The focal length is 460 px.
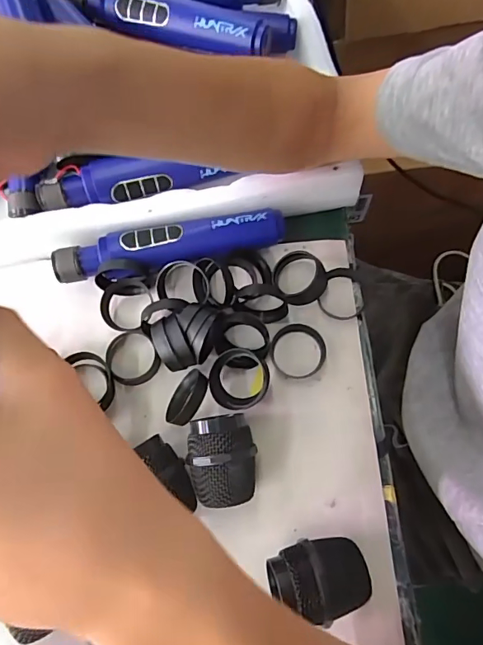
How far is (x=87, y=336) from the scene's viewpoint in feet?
1.253

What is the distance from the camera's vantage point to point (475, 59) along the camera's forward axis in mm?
270

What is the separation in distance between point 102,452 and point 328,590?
21.3 centimetres

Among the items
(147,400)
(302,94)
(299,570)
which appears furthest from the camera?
(147,400)

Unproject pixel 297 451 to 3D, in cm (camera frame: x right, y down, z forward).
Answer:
(4.3, 9.8, 34.6)

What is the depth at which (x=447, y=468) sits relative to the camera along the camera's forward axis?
0.371m

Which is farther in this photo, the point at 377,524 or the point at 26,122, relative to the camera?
the point at 377,524

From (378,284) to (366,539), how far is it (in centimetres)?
33.7

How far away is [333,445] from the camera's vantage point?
34.6 centimetres

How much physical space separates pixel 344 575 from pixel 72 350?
26.0 cm

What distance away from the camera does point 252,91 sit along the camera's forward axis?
0.863 ft

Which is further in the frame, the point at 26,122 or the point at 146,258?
the point at 146,258

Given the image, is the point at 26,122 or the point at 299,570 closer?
the point at 26,122

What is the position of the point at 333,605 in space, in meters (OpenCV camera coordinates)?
(0.057, 0.176, 0.284)

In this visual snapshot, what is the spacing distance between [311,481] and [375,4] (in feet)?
2.296

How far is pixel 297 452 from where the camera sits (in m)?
0.346

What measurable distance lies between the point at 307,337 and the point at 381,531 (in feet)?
0.495

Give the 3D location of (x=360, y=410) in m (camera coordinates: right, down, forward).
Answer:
(0.093, 0.068, 0.356)

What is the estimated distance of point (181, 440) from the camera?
1.146 feet

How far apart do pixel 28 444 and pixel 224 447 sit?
7.08 inches

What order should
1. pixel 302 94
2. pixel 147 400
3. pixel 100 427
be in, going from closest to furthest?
1. pixel 100 427
2. pixel 302 94
3. pixel 147 400

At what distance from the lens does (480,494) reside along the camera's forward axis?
0.328 meters

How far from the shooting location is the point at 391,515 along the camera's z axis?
0.332 meters
